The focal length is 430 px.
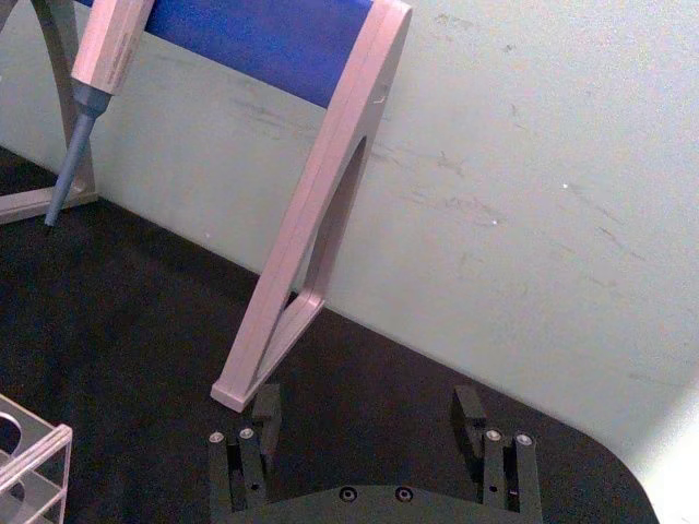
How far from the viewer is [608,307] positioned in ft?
1.259

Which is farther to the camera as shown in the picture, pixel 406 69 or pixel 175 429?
pixel 406 69

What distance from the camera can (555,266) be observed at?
1.263 ft

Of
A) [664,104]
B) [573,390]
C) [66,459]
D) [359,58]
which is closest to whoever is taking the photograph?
[66,459]

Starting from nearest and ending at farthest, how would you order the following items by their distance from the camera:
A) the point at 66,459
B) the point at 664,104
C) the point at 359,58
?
the point at 66,459
the point at 359,58
the point at 664,104

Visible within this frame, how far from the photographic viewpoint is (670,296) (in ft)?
1.206

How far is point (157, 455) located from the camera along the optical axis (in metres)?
0.260

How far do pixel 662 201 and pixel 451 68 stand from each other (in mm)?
202

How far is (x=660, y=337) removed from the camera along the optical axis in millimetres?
381

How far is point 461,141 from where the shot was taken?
371mm

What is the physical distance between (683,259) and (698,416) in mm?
158

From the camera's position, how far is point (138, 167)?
47.0cm

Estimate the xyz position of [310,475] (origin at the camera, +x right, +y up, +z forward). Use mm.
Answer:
(-24, -141, 283)

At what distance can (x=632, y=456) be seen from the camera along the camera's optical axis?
0.424 m

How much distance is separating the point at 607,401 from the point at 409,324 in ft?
0.669

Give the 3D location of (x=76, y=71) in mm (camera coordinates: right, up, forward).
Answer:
(-165, 117, 260)

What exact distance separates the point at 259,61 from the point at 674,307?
0.390 metres

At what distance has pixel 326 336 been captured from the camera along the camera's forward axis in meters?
0.409

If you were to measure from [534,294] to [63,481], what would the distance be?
0.372m

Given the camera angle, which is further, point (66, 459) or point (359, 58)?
point (359, 58)

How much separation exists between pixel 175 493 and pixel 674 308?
0.413 metres

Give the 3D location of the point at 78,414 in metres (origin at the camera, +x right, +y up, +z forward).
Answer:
(-0.167, -0.095, 0.265)

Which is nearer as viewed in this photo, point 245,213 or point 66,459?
point 66,459
